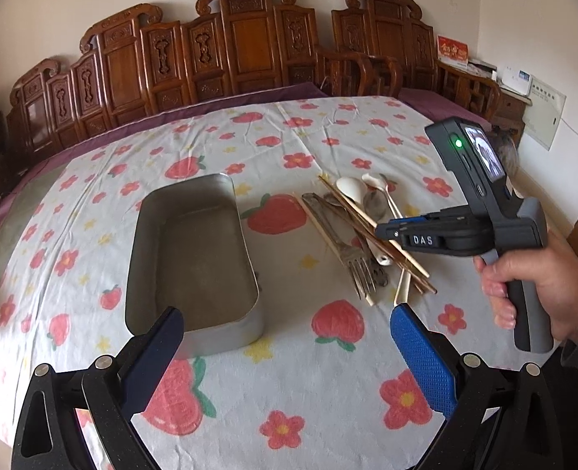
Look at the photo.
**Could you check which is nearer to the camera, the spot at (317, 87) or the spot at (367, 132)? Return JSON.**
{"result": "spot at (367, 132)"}

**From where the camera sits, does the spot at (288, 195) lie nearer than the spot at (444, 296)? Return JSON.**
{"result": false}

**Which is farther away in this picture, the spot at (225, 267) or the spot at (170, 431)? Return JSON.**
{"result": "spot at (225, 267)"}

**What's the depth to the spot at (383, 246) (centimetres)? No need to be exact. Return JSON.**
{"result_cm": 27}

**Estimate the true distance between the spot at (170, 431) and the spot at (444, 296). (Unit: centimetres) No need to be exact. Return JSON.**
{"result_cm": 30}

